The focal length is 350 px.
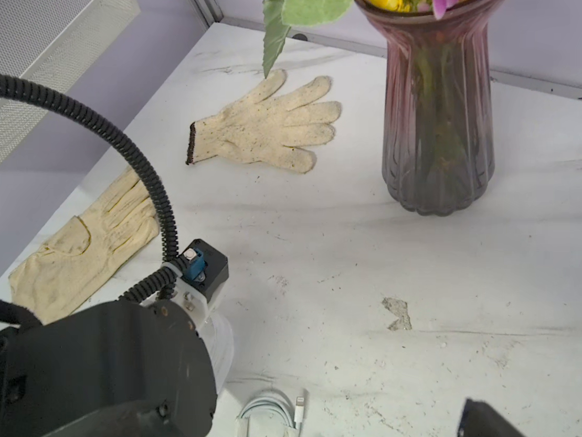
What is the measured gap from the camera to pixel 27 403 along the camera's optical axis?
0.116m

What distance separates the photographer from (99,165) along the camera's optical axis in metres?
0.588

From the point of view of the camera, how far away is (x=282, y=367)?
0.340 metres

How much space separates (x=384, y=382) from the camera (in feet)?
1.003

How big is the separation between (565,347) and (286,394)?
0.768 ft

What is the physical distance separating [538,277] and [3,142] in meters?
0.570

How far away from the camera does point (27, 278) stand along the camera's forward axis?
50.6cm

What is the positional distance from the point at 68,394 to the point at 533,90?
1.590 feet

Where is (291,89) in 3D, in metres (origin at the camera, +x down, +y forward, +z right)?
(-0.173, 0.511, 0.000)

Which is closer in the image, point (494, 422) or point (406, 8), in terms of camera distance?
point (494, 422)

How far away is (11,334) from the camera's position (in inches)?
5.29

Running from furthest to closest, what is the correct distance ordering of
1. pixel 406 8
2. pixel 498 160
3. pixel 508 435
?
pixel 498 160 > pixel 406 8 > pixel 508 435

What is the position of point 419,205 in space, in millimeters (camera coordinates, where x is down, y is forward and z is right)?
(-12, 349, 128)

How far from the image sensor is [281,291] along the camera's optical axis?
1.235 feet

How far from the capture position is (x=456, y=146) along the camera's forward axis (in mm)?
285

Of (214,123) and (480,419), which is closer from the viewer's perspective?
(480,419)

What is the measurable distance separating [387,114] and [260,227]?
19.3 centimetres

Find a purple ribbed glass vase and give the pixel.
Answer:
(437, 122)
